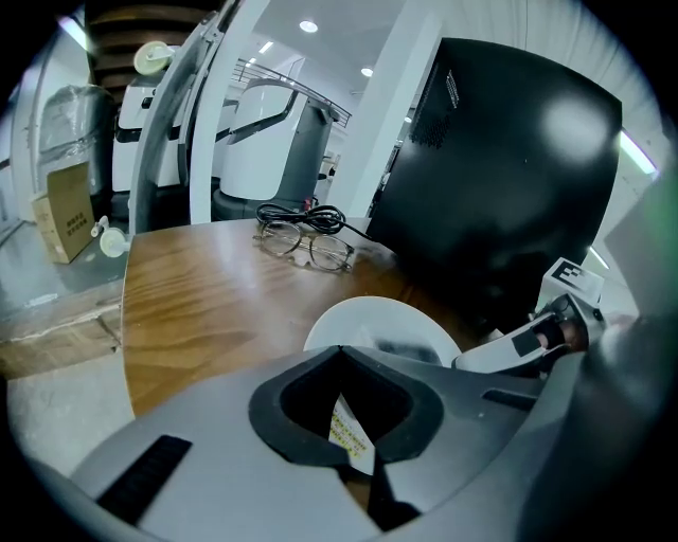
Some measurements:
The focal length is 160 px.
What's the length of the vector from point (465, 184) to point (413, 296)? (Unit: centimeters) A rough figure will do.
Answer:
20 cm
From this vantage point, how far off is the plate near (371, 323)? (Unit: centimeters) A rough figure will do.
Answer:
16 cm
Tell me how far into the scene point (422, 303) sits, measured from the camera. (Unit: centimeters) A rough figure will do.
Answer:
23 cm
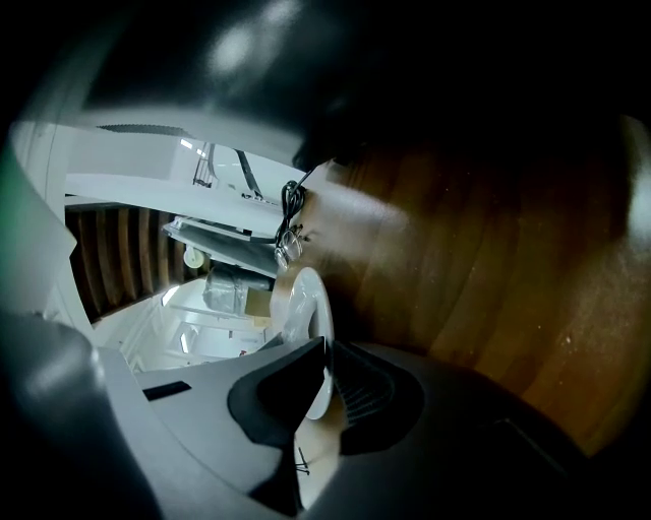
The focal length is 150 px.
What's the length of the vector from point (328, 209) to point (448, 307)? (Unit: centimeters) A rough figure will do.
Answer:
17 cm
From this vantage point, how far off is point (224, 293)? (Unit: centimeters) A rough figure will do.
Answer:
182 cm
Tell me how far into the scene point (328, 209) sits, measured from the camera. (Unit: centimeters) A rough figure will do.
Answer:
19 cm
